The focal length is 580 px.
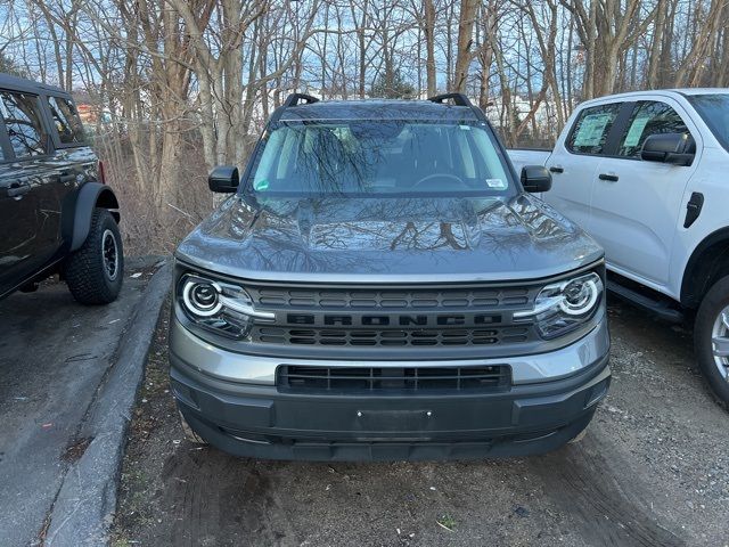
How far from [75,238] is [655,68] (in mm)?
19055

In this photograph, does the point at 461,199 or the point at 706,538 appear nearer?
the point at 706,538

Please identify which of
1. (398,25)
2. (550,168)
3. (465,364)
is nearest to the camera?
(465,364)

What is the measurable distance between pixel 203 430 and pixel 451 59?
47.5 ft

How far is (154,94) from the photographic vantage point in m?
12.0

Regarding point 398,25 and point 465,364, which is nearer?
point 465,364

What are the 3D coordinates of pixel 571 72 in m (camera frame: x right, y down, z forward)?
(8.85, -8.61, 24.64)

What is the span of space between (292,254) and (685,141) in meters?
2.90

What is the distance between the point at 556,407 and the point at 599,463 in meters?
1.00

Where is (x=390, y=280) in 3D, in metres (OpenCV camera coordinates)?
(0.10, 0.03, 2.21)

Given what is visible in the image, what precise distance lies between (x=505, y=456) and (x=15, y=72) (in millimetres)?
18508

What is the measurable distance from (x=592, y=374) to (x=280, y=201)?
1.87m

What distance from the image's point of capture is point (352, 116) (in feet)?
13.0

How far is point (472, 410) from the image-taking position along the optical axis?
2.20 m

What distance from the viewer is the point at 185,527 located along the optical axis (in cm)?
251

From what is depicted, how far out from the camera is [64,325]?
195 inches

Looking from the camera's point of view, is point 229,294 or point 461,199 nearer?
point 229,294

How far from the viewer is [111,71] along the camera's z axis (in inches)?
526

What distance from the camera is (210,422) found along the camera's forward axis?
7.77 ft

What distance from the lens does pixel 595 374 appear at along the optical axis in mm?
2361

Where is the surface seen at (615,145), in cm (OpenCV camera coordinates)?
(210, -107, 480)

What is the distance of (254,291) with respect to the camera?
2.29 m

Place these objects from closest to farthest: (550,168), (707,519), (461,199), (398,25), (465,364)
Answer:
(465,364)
(707,519)
(461,199)
(550,168)
(398,25)
